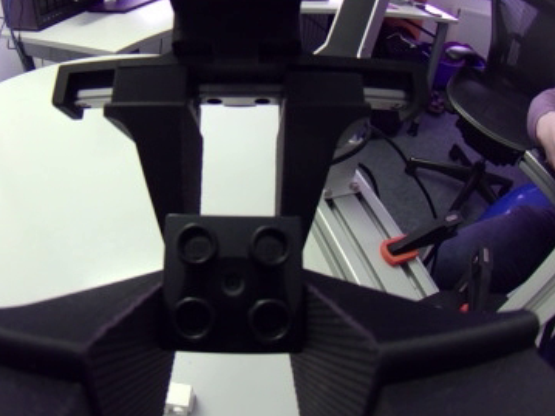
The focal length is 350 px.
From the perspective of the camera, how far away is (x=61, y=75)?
4.83 inches

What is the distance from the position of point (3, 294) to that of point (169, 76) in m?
0.353

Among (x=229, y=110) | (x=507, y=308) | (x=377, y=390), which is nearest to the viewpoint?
(x=377, y=390)

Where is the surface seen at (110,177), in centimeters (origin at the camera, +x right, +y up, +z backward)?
(-23.2, 4.1, -44.9)

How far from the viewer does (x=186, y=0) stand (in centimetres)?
10.0

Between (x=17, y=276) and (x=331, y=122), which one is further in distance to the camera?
(x=17, y=276)

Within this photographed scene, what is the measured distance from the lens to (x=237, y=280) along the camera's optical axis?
9.2 cm

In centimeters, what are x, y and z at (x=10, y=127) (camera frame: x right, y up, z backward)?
(-50.3, 14.5, -51.1)

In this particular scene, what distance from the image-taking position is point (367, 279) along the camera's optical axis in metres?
0.333

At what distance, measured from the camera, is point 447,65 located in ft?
6.624

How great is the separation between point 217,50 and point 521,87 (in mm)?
1631

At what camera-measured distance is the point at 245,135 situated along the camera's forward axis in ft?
1.786

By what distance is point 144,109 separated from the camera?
11.1 cm

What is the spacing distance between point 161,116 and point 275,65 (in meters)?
0.046

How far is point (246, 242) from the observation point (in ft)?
0.296

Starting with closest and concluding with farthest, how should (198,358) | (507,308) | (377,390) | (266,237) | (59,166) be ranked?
(377,390) < (266,237) < (507,308) < (198,358) < (59,166)

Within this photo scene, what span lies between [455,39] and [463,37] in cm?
11.1

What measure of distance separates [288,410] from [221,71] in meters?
0.276

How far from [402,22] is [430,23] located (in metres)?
0.181

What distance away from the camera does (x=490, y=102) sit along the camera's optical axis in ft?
3.861

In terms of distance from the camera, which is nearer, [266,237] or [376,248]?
[266,237]

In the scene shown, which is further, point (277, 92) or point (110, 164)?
point (110, 164)

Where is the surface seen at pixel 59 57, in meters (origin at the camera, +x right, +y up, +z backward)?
(-0.694, 0.480, -0.898)
